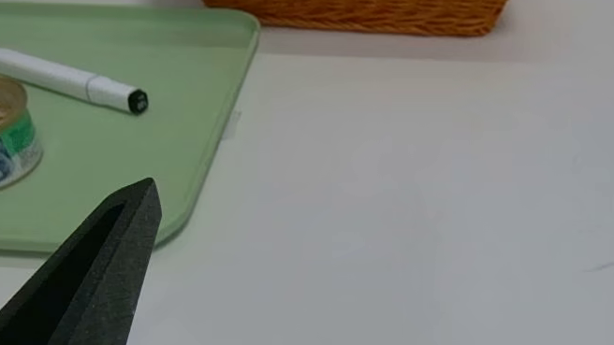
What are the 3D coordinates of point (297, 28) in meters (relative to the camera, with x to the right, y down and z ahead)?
(-0.007, -0.112, 0.489)

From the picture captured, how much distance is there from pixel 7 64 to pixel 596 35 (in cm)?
43.1

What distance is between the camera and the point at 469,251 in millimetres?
285

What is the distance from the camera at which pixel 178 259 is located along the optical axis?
28.5 centimetres

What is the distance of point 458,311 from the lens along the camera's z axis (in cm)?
25.5

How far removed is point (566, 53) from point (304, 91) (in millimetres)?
201

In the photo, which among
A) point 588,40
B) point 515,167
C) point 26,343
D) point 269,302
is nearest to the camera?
point 26,343

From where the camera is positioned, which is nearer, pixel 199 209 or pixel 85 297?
pixel 85 297

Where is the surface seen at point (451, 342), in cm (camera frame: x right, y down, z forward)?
(5.9, 7.0, 24.2)

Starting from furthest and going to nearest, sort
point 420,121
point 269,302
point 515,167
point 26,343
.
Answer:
1. point 420,121
2. point 515,167
3. point 269,302
4. point 26,343

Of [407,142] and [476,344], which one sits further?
[407,142]

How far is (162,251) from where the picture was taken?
29.0cm

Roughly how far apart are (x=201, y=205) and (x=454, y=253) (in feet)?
0.43

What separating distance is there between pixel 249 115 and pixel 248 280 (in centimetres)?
14.4

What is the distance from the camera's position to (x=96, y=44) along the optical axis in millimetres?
466

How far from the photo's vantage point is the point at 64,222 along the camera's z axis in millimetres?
306

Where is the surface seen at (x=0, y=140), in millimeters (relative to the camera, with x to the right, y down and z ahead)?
(-155, -15, 316)

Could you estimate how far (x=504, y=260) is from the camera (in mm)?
280

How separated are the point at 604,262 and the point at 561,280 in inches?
1.07

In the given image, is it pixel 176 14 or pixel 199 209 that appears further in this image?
pixel 176 14

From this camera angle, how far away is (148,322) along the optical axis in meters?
0.26

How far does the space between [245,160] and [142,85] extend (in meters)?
0.11

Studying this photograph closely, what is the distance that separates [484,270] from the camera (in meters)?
0.27
